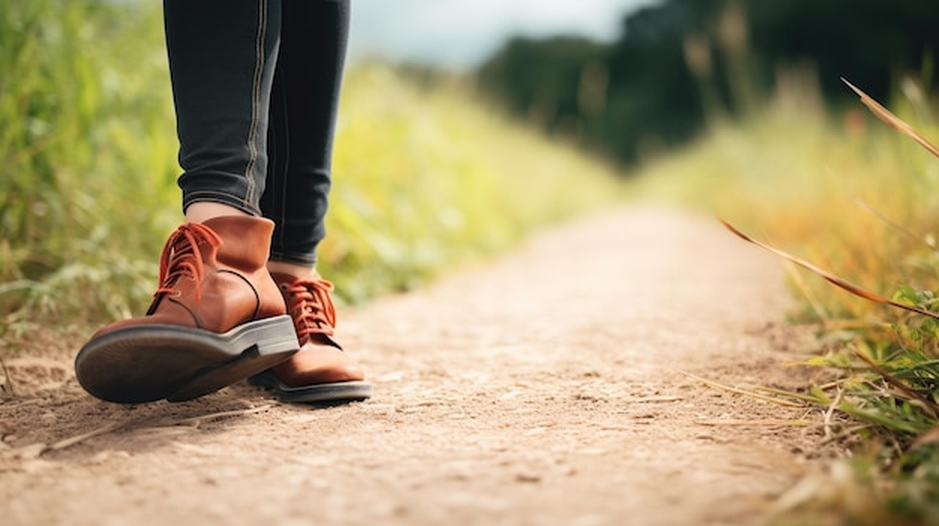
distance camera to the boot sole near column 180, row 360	113.4 centimeters.
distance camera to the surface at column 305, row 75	137.1 centimeters.
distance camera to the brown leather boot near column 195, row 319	115.6 centimeters.
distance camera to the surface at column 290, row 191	140.6 centimeters.
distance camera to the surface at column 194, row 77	120.6 centimeters.
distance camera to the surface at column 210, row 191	121.3 centimeters.
